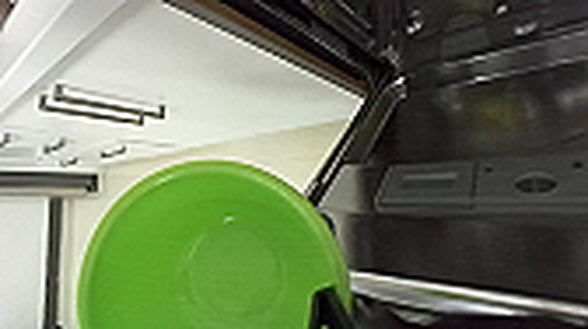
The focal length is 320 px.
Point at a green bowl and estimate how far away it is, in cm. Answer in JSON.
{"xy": [211, 253], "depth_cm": 18.7}
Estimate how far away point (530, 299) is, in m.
0.219
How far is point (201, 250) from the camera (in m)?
0.188
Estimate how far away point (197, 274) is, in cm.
18.6
